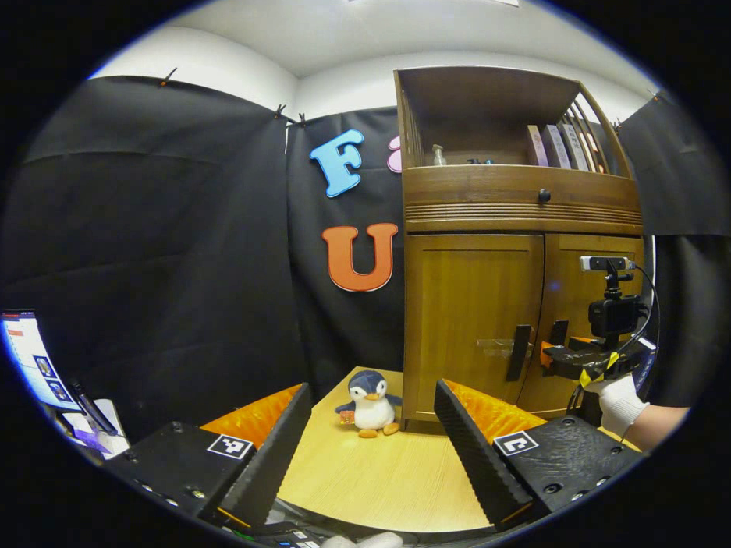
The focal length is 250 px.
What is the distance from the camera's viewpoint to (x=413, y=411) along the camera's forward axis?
1.673 ft

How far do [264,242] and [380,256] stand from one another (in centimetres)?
45.4

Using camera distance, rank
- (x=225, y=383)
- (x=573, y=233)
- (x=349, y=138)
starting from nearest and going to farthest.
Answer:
(x=573, y=233), (x=225, y=383), (x=349, y=138)

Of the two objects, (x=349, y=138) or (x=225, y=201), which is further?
(x=349, y=138)

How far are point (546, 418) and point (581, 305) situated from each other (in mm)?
343

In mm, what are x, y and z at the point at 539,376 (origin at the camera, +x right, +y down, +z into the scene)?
(373, 253, 399)

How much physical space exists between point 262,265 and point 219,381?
0.518 metres

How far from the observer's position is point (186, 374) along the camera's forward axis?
59.3 centimetres

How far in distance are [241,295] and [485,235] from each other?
0.788m

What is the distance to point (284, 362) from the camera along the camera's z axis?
0.951 m

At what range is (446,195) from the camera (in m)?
0.432

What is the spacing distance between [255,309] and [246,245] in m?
0.265

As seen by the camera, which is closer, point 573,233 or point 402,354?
point 573,233

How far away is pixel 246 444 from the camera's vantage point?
2.57 inches

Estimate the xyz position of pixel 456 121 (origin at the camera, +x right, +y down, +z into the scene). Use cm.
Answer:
(30.3, -59.2, 66.1)

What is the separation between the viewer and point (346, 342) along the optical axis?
3.404 feet

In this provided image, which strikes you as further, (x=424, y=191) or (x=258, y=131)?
(x=258, y=131)

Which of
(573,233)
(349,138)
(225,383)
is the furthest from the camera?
(349,138)

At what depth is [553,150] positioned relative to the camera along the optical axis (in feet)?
1.519

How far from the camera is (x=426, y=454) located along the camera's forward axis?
43.2cm

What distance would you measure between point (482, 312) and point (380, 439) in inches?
17.76

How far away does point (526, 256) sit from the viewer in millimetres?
388

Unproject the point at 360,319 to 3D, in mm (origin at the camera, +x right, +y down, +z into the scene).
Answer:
(-20, 214, 1004)
